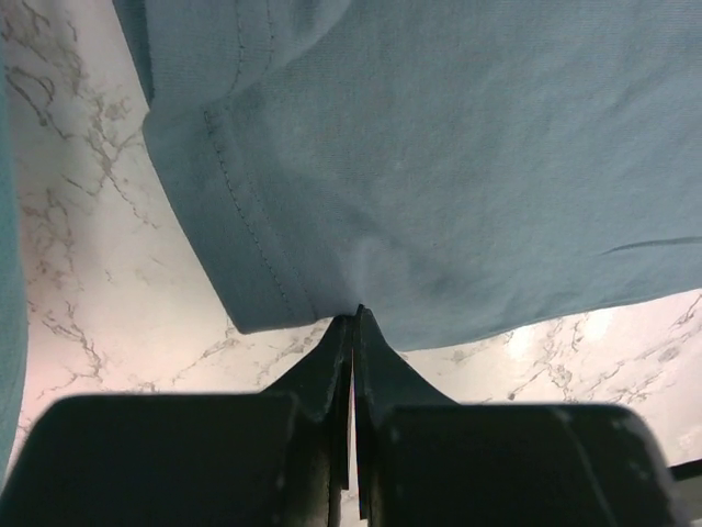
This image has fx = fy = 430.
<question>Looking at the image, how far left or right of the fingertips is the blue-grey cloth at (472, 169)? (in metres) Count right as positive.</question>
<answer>0.039</answer>
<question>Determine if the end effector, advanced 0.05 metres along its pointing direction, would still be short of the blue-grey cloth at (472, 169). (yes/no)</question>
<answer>No</answer>
